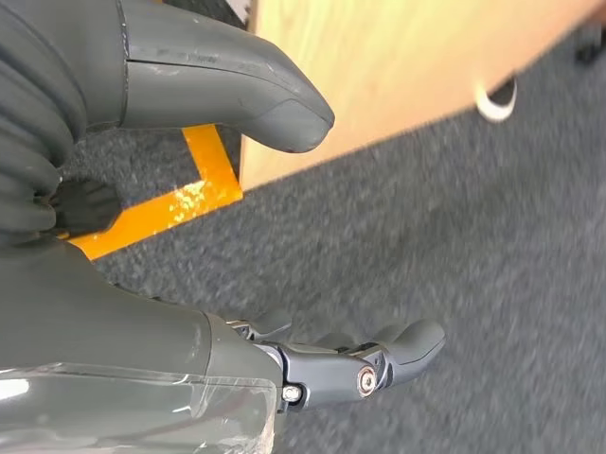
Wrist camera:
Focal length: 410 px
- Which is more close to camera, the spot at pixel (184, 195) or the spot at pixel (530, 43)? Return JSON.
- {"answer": "spot at pixel (530, 43)"}
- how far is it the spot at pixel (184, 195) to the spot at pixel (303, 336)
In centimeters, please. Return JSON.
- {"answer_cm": 33.3}
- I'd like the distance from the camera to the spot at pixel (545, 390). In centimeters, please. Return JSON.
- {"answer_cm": 75.9}
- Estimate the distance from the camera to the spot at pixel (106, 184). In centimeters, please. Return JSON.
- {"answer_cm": 72.3}
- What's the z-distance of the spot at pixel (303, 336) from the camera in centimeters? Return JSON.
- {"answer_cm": 73.2}
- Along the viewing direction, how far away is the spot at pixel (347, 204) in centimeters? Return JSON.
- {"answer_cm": 78.8}
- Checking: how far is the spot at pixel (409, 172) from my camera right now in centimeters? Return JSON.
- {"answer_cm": 81.6}
